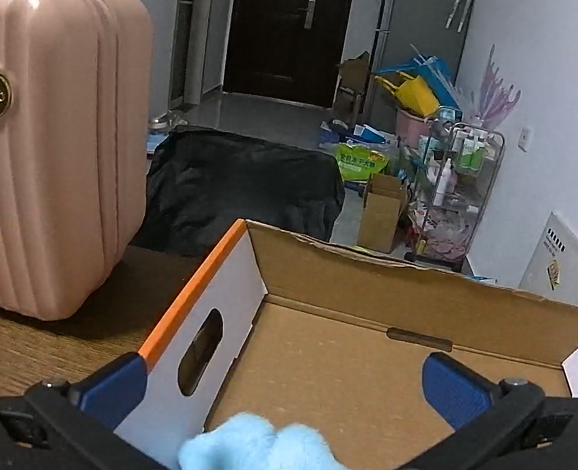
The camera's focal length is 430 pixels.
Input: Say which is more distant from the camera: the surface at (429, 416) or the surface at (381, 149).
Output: The surface at (381, 149).
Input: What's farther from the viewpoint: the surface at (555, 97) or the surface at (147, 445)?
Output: The surface at (555, 97) lies farther out.
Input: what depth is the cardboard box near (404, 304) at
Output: The depth is 33.3 centimeters.
